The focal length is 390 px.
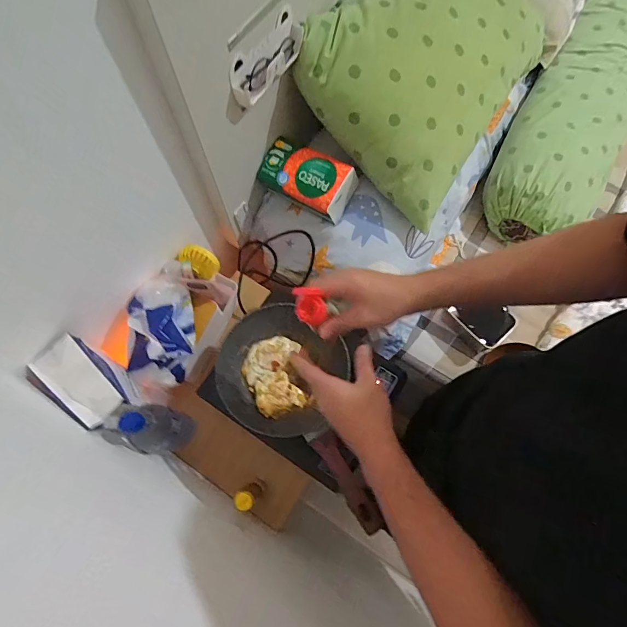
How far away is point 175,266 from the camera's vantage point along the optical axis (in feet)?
2.48

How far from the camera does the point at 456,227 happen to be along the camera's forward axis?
96.7cm

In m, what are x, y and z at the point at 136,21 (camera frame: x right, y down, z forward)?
(-0.208, -0.343, 0.456)

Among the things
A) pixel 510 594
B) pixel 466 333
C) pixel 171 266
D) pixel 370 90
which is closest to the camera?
pixel 510 594

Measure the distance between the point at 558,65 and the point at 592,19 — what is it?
168mm

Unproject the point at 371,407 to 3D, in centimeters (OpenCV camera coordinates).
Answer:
(6.8, 11.0, 45.3)

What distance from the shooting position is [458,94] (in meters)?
0.75

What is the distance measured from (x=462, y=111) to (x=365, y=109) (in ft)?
0.70

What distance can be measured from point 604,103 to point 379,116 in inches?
24.06

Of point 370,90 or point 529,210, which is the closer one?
point 370,90

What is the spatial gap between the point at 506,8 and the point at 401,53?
1.057 ft

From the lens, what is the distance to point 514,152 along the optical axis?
2.858 ft

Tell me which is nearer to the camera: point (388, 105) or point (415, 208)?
point (388, 105)

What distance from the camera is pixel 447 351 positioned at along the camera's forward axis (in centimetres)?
85.6

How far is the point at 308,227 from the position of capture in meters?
0.86

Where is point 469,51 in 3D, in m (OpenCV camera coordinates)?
(0.301, -0.505, 0.748)

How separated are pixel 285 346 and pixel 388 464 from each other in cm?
39.7

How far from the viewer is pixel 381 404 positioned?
45.8cm

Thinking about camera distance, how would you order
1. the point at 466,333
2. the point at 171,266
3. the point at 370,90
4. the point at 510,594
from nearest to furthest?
the point at 510,594 < the point at 370,90 < the point at 171,266 < the point at 466,333

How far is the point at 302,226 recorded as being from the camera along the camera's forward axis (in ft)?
2.85

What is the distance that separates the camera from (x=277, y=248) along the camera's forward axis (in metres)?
0.91

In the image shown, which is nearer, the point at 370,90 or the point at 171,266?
the point at 370,90

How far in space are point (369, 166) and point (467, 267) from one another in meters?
0.40
